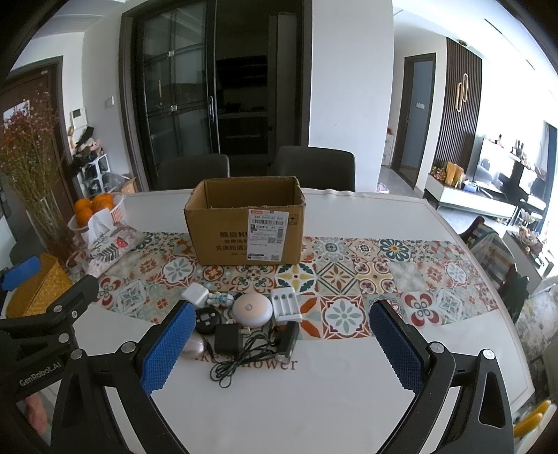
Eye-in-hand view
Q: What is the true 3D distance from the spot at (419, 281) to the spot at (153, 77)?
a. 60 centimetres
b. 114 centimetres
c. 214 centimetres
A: c
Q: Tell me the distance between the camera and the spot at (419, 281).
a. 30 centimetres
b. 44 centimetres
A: b
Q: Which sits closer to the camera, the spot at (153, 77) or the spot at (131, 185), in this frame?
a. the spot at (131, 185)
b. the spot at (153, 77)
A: b
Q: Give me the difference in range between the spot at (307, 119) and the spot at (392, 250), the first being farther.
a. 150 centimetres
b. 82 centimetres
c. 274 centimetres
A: b
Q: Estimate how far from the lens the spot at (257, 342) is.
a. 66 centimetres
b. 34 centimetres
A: b
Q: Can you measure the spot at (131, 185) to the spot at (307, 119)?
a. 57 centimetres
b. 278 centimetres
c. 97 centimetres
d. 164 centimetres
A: d
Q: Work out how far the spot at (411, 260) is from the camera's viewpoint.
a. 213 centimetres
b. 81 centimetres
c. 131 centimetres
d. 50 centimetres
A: d
